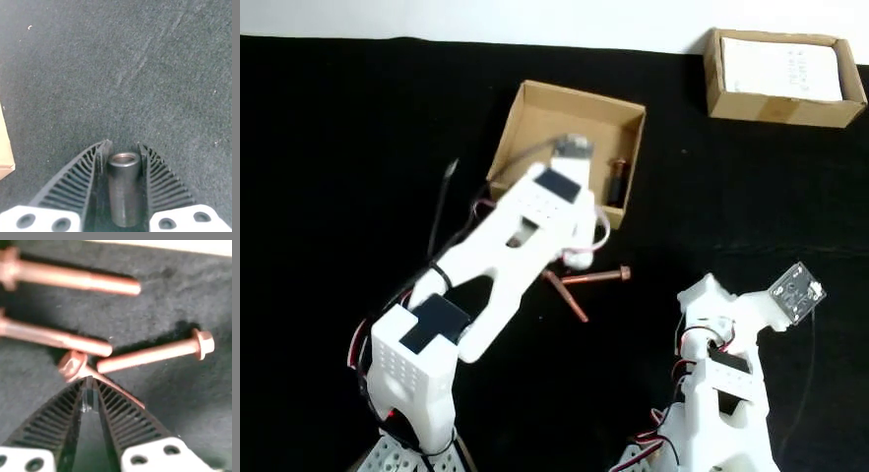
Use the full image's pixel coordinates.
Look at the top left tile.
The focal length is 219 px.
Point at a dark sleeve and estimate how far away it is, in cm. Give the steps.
Location: (124, 185)
Opposite edges: (109, 189), (139, 189)
Apparent size = 139 - 109 = 30 px
Real size ~ 1.7 cm
Depth = focal length * real size / apparent size = 219 * 1.7 / 30 = 12.4 cm
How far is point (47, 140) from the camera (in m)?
0.189
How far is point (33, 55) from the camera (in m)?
0.223
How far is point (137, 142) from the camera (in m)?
0.150
